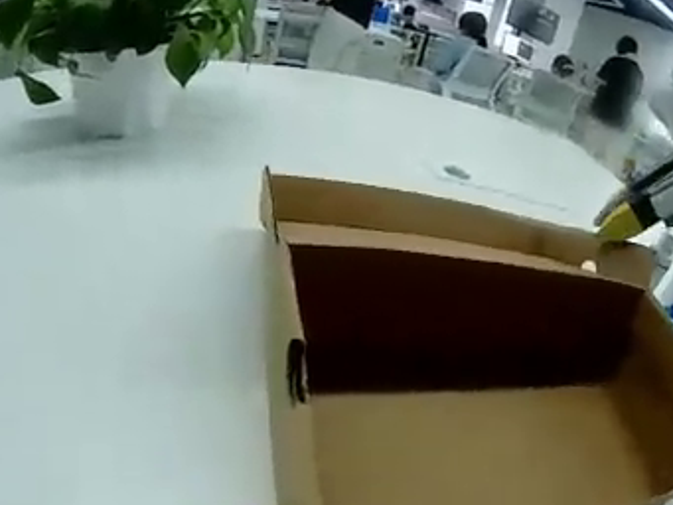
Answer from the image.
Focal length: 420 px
Query: Give the depth of pixel column 642, row 249 relative to the camera. I need it in cm. Answer in JSON.
Result: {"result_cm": 29.1}
Query: Say whether pixel column 56, row 334 sits closer to the lens than the potted plant near column 133, row 4 does. Answer in JSON.
Result: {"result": true}
Query: Find the distance between pixel column 127, row 2 and the camera. I need it in cm. Answer in JSON.
Result: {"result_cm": 35.6}
